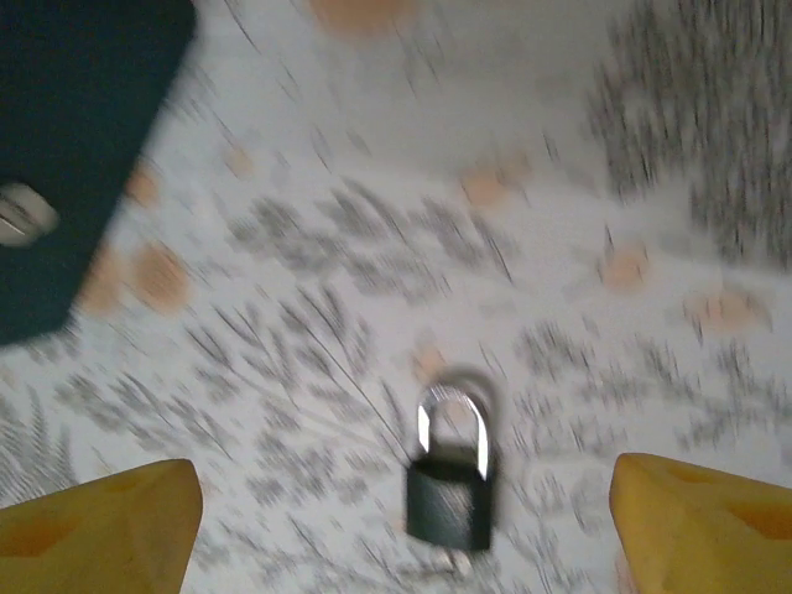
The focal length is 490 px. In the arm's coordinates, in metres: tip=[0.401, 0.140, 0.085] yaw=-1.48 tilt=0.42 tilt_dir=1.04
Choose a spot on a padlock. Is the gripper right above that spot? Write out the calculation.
Padlock: pixel (451, 478)
Going straight down, the gripper lands at: (478, 362)
Offset right in the image ~ -0.008 m
Offset up in the image ~ -0.038 m
Image right, in the arm's axes = (cos(yaw), sin(yaw)) = (cos(-1.48), sin(-1.48)) = (0.091, -0.996)
Image up, in the arm's axes = (-sin(yaw), cos(yaw)) = (0.996, 0.091)
Move = offset right * image right + offset up * image up = -0.008 * (0.091, -0.996) + (-0.038) * (0.996, 0.091) = (-0.039, 0.005) m
Goal = tip + move = (0.401, 0.140) + (-0.039, 0.005) = (0.362, 0.145) m
Length of the move = sqrt((-0.039)**2 + 0.005**2) = 0.039 m
Lined up (within 0.02 m)? 0.039 >= 0.02, so no
